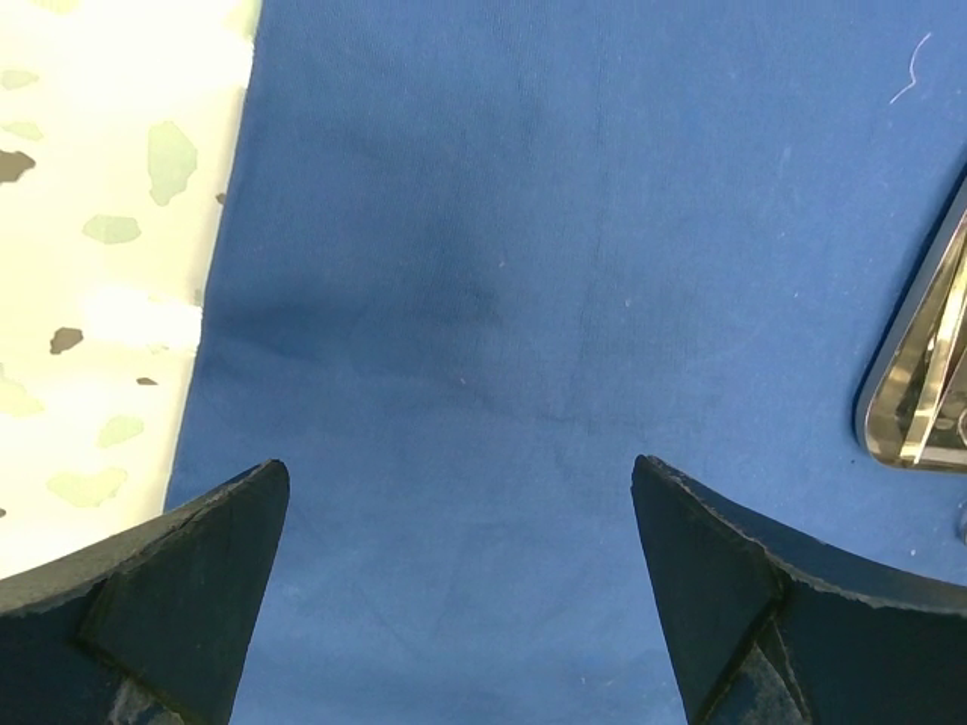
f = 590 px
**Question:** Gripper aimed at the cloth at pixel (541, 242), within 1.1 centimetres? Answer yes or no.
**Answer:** No.

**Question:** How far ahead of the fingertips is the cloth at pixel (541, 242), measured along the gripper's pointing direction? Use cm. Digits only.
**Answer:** 7.4

